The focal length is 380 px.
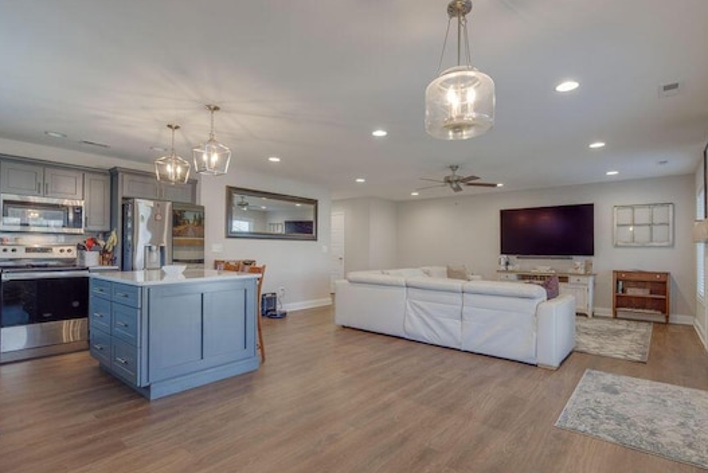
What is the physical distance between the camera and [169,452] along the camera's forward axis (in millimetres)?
2245

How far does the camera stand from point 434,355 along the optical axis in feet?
13.7

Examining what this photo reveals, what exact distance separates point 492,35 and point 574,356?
3578mm

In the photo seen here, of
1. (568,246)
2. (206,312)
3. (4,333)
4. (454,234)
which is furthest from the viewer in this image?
(454,234)

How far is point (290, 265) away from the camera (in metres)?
7.36

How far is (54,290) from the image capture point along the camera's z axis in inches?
175

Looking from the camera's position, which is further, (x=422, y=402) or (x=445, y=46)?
(x=422, y=402)

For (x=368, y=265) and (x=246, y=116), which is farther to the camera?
(x=368, y=265)

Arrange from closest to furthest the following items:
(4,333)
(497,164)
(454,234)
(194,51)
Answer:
(194,51), (4,333), (497,164), (454,234)

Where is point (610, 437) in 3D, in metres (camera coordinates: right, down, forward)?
(1.66, 1.30, 2.34)

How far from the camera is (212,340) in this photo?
3.36m

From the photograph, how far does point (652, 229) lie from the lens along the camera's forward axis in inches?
251

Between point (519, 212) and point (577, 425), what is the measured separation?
5926 millimetres

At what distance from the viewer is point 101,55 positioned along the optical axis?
8.68ft

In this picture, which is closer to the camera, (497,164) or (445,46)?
(445,46)

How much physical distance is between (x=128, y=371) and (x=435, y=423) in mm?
2465

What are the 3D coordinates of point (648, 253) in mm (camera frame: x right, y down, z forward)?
(5209, 300, 6429)

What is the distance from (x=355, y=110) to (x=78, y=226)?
3.93 m

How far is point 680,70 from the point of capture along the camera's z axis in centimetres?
265

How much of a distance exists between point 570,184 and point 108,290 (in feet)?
24.9

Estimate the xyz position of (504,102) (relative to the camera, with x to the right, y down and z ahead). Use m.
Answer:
(1.33, -1.18, 3.29)

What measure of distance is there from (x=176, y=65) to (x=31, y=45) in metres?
0.85

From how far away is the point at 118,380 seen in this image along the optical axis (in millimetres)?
3431
